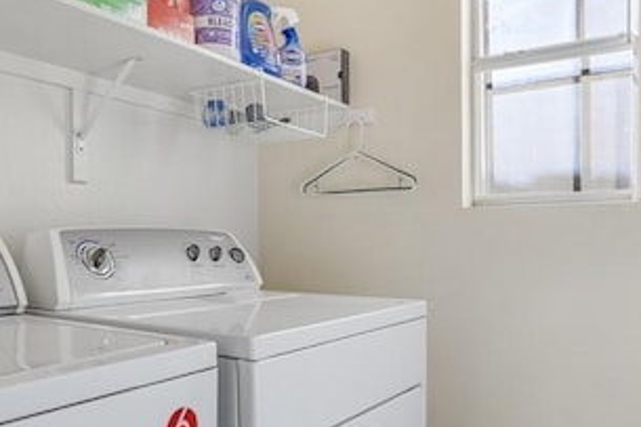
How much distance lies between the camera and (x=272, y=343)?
102cm

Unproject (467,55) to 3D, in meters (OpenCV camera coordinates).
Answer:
(0.48, -0.51, 2.12)

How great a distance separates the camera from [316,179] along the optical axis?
7.57 feet

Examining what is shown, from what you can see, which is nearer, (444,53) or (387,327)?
(387,327)

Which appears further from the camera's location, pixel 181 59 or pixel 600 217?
pixel 600 217

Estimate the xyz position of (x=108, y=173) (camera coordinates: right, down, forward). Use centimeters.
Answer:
(-63, -11, 175)

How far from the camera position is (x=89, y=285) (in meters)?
1.33

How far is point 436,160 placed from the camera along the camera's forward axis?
6.90 feet

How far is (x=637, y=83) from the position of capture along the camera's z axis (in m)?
1.89

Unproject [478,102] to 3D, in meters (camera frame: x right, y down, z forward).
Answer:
(0.52, -0.36, 2.14)

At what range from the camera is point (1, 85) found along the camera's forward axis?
1467 mm

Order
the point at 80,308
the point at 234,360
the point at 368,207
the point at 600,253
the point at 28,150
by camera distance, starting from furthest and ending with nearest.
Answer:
the point at 368,207 > the point at 600,253 > the point at 28,150 > the point at 80,308 > the point at 234,360

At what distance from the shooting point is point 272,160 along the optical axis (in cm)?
242

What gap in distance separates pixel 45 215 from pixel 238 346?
33.6 inches

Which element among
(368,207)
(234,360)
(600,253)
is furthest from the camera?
(368,207)

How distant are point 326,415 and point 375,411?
0.21 m

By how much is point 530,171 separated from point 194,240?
3.69 ft

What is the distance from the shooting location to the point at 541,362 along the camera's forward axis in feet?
6.28

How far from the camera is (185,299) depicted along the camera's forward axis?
1555mm

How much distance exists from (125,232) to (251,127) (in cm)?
63

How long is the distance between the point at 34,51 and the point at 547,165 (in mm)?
1559

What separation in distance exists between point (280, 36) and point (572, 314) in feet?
4.03

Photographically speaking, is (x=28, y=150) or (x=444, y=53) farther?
(x=444, y=53)
